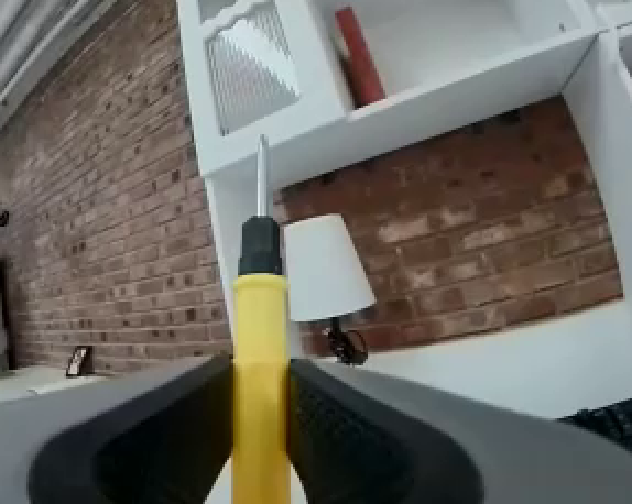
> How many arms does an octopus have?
Eight arms
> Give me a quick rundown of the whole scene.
A gripper with dark fingers is holding a yellow-handled screwdriver upright, close to the camera. Behind it is a white shelving unit with a ribbed-glass cabinet door, a red item on a shelf and a lamp with a white shade. The walls behind are red-brown brick, and the view is tilted.
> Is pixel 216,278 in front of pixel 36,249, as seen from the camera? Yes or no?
Yes
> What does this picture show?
A gripper holding a yellow and black screwdriver in front of a white shelf unit, a table lamp and brick walls.
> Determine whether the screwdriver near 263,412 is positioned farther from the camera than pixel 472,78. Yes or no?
No
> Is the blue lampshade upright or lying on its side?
The lampshade is white, not blue, and it's upright with a slight tilt in the view.
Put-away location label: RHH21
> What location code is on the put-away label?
The put-away location code is RHH21.
